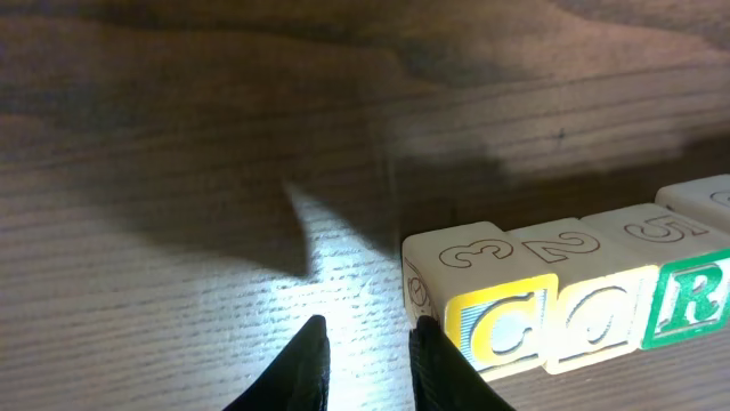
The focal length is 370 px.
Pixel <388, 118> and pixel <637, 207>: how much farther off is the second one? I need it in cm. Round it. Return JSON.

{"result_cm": 3}

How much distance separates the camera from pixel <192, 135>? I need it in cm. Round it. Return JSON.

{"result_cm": 9}

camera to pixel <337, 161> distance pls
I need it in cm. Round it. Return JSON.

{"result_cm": 10}

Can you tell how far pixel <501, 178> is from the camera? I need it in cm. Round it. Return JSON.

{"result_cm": 11}

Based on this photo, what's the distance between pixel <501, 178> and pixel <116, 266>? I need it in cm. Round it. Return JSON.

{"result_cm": 11}

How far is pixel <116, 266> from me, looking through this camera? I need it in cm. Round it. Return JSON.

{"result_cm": 9}

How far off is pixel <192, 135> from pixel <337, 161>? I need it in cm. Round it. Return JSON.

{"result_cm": 4}

